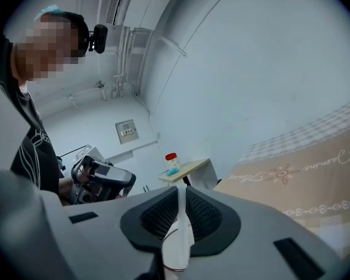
(1) Check the photo: how much farther is the spot at pixel (180,175) than the spot at pixel (255,81)? Reply in plain English.
Solution: I'd say 45.2cm.
(2) Given the spot at pixel (112,183) and the spot at pixel (142,149), return the one closer to the camera. Reply in plain English.
Solution: Closer: the spot at pixel (112,183)
(3) Which is the more distant of the spot at pixel (207,151) and the spot at pixel (194,88)? Reply in plain English.
Solution: I think the spot at pixel (207,151).
